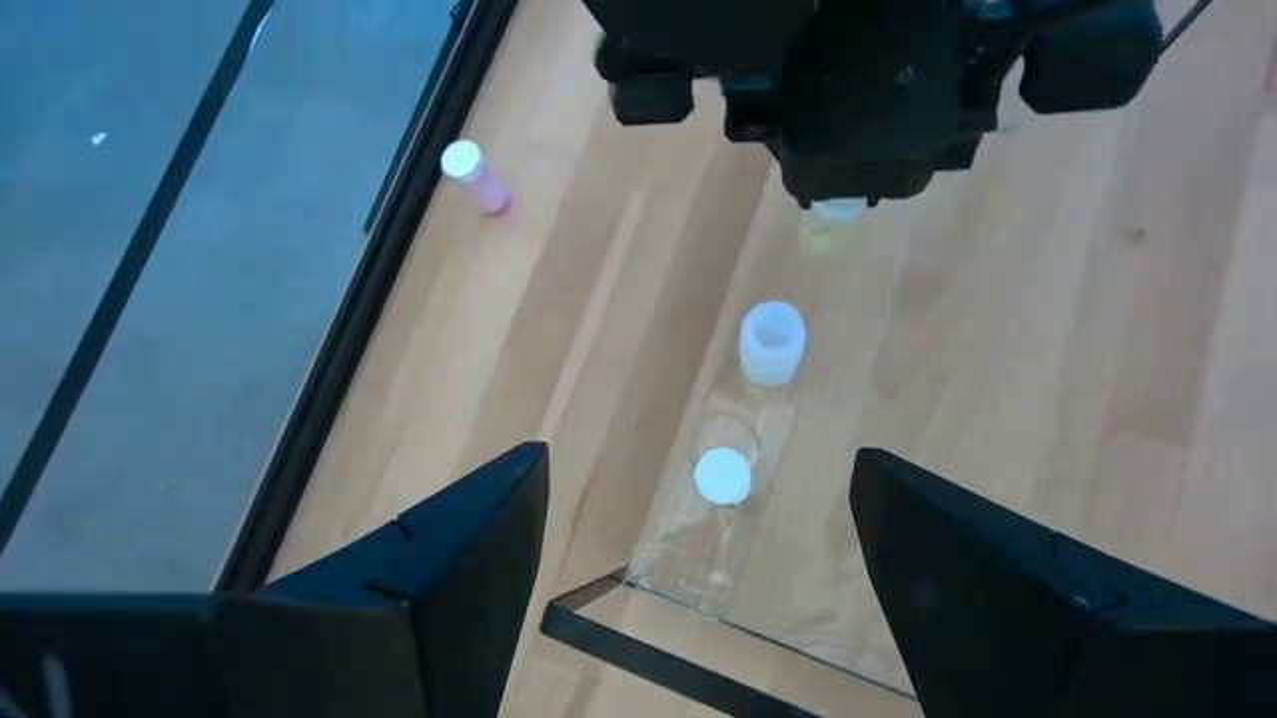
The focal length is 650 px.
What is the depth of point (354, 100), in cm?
155.0
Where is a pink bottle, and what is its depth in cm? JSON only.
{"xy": [475, 178], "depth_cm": 43.1}
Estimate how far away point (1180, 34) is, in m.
0.428
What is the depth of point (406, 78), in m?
1.542
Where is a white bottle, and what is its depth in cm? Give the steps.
Position in the image: (771, 342)
Edge pixels: (739, 344), (805, 344)
Span in pixels = 805 - 739 = 66 px
True span ≈ 3.2 cm
Distance from the camera = focal length · true span / span in pixels = 650 · 3.2 / 66 = 31.5 cm
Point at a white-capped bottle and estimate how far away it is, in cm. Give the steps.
Position in the image: (723, 479)
Edge pixels: (693, 476), (751, 476)
Span in pixels = 751 - 693 = 58 px
True span ≈ 2.7 cm
Distance from the camera = focal length · true span / span in pixels = 650 · 2.7 / 58 = 30.3 cm
